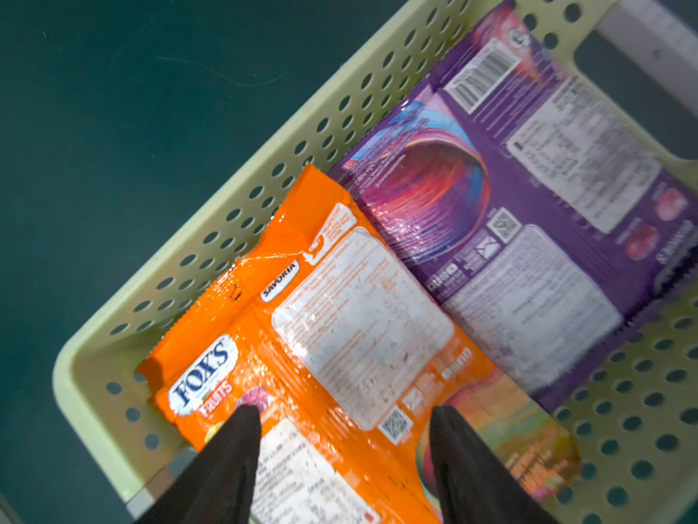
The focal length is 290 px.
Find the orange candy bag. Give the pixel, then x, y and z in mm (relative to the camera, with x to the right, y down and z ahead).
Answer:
(319,317), at (-14, 23, 135)

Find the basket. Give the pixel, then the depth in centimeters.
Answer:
[202, 253], 13.7 centimeters

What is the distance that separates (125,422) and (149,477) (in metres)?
0.025

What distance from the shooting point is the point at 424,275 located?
0.469 ft

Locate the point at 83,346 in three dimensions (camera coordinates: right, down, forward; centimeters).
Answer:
(-11.5, 3.4, 12.3)

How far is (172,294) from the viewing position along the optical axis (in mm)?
143

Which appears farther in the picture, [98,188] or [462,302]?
[98,188]

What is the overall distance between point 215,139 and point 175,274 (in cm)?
12.9

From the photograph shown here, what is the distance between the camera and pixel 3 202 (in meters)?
0.218

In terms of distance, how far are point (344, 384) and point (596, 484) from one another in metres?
0.122

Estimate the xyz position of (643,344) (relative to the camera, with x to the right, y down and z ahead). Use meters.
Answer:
(0.161, 0.042, 0.168)

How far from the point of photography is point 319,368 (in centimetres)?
13.3

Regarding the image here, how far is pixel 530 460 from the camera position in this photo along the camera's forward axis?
13.5 cm

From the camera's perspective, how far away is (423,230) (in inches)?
5.64

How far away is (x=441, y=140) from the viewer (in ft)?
0.478

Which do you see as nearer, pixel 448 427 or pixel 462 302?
pixel 448 427

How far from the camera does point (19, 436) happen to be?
0.668 ft

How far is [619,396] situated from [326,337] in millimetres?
156

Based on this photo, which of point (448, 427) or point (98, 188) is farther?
point (98, 188)
